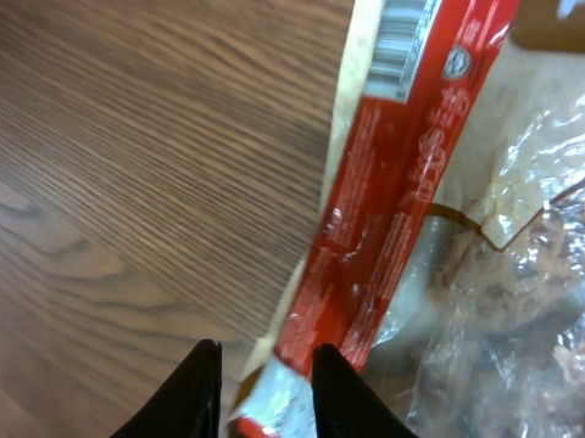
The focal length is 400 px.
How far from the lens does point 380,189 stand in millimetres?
112

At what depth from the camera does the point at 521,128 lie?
0.341ft

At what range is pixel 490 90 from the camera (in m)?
0.11

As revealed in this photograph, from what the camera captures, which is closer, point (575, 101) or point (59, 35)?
point (575, 101)

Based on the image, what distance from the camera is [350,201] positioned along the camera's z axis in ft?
0.38

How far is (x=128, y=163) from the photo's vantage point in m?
0.18

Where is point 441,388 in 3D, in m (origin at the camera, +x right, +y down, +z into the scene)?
(0.042, 0.048, 0.113)

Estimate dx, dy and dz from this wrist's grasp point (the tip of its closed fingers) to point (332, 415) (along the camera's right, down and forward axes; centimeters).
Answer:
(1.2, 0.0, -2.4)

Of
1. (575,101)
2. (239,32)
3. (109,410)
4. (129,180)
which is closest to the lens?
(575,101)

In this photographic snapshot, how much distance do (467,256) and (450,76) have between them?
0.05m

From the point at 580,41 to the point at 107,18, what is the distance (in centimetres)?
17.6

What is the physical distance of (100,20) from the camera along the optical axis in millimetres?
173

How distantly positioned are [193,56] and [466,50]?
4.11 inches

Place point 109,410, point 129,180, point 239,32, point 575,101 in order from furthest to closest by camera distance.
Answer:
1. point 109,410
2. point 129,180
3. point 239,32
4. point 575,101

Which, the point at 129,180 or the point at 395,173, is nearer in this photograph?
the point at 395,173

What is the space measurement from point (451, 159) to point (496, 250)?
0.088 feet

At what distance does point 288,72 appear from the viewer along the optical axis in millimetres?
146

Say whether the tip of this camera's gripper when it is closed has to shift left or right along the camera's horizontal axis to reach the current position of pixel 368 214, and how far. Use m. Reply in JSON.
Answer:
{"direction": "right", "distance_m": 0.027}

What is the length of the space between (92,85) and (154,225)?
2.87 inches

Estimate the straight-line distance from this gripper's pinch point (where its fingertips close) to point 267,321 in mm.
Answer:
66

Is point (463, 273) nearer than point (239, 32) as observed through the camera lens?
Yes

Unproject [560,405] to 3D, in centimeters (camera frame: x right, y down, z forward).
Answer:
(7.0, 4.9, 10.7)

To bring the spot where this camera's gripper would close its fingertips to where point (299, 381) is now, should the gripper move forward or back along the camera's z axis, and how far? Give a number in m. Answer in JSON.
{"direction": "forward", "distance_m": 0.026}

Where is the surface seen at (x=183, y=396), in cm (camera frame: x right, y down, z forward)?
(-1.8, 3.0, 6.5)

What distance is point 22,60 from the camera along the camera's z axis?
192 millimetres

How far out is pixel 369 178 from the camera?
0.371 feet
